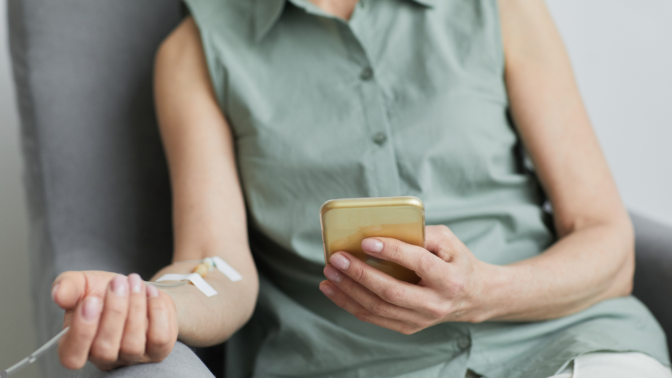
Prompt: What is the distance between the camera and the white adhesive tape at (193, 280), in inches?
Response: 21.2

Prompt: How far into the scene is the smartphone at (372, 224), counting from the camera, in inches?
Response: 17.8

Prompt: What's the 3D distance the white adhesive tape at (193, 280) to the smartphone at (372, 224), in inches?
Response: 6.7

